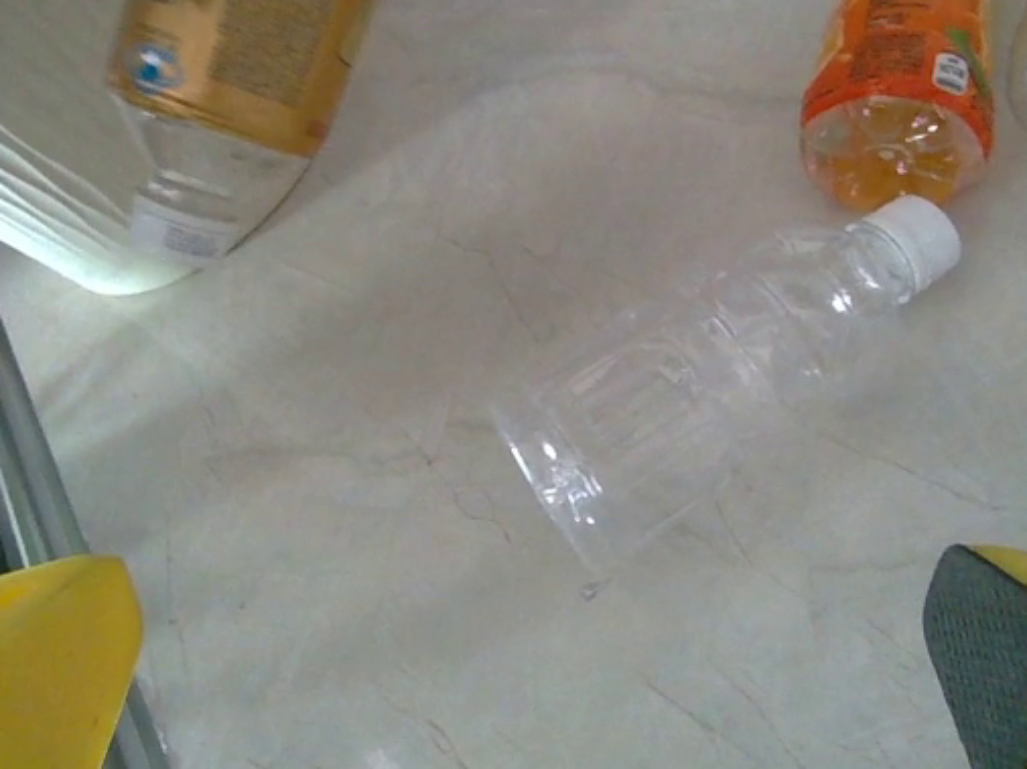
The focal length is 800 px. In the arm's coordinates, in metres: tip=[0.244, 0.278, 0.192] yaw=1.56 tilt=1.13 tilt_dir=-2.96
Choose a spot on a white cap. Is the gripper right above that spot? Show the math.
White cap: pixel (916, 224)
Spot straight below the gripper: (764, 756)
Gap right in the picture ≈ 0.079 m
Gap up in the picture ≈ 0.145 m
Picture right, in the arm's axes = (cos(yaw), sin(yaw)) = (cos(1.56), sin(1.56)) = (0.011, 1.000)
Picture up, in the arm's axes = (-sin(yaw), cos(yaw)) = (-1.000, 0.011)
Move = gap right * picture right + gap up * picture up = 0.079 * (0.011, 1.000) + 0.145 * (-1.000, 0.011) = (-0.144, 0.081) m
New position = tip + move = (0.244, 0.278) + (-0.144, 0.081) = (0.100, 0.359) m
Length of the move = sqrt((-0.144)^2 + 0.081^2) = 0.165 m
Lined up (within 0.02 m)? 0.165 >= 0.02, so no
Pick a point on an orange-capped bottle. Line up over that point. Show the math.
Orange-capped bottle: pixel (898, 116)
Spot straight below the gripper: (764, 756)
Gap right in the picture ≈ 0.082 m
Gap up in the picture ≈ 0.174 m
Picture right, in the arm's axes = (cos(yaw), sin(yaw)) = (cos(1.56), sin(1.56)) = (0.011, 1.000)
Picture up, in the arm's axes = (-sin(yaw), cos(yaw)) = (-1.000, 0.011)
Move = gap right * picture right + gap up * picture up = 0.082 * (0.011, 1.000) + 0.174 * (-1.000, 0.011) = (-0.173, 0.084) m
New position = tip + move = (0.244, 0.278) + (-0.173, 0.084) = (0.071, 0.362) m
Length of the move = sqrt((-0.173)^2 + 0.084^2) = 0.192 m
Lined up before moving (within 0.02 m)? 0.192 >= 0.02, so no
